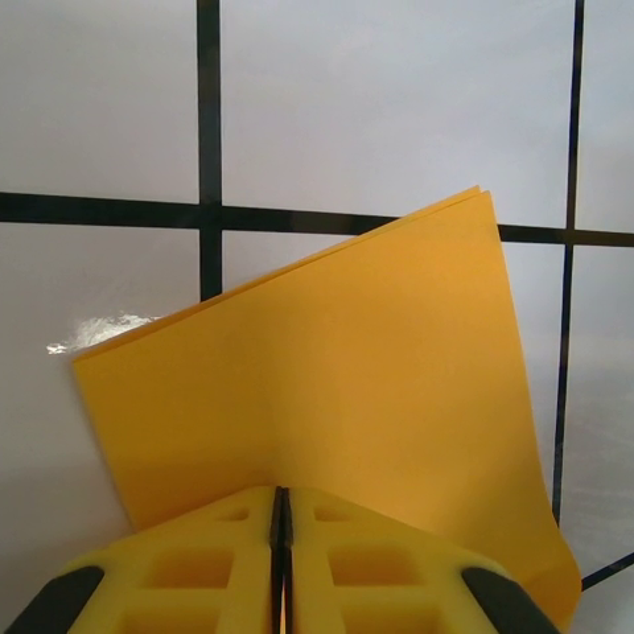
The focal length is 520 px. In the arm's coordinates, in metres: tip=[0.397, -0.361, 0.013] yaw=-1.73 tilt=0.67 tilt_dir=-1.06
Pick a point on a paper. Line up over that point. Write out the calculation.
Paper: at (344, 383)
Spot straight below the gripper: (276, 505)
Error right in the image ~ 0.016 m
Error up in the image ~ 0.021 m
Image right, in the arm's axes = (cos(yaw), sin(yaw)) = (cos(-1.73), sin(-1.73)) = (-0.159, -0.987)
Image up, in the arm's axes = (-sin(yaw), cos(yaw)) = (0.987, -0.159)
Move = error right * image right + error up * image up = 0.016 * (-0.159, -0.987) + 0.021 * (0.987, -0.159) = (0.018, -0.019) m
Target = tip + move = (0.397, -0.361) + (0.018, -0.019) = (0.415, -0.380) m
Distance to move = sqrt(0.018**2 + (-0.019)**2) = 0.026 m
Lined up to begin with (within 0.02 m)? 0.026 >= 0.02, so no
